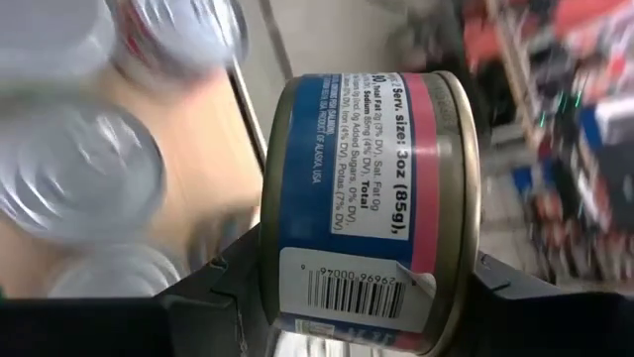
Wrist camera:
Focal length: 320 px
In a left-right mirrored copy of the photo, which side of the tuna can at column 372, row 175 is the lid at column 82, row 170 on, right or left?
Right.

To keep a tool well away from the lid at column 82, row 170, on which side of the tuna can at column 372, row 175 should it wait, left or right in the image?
Right.

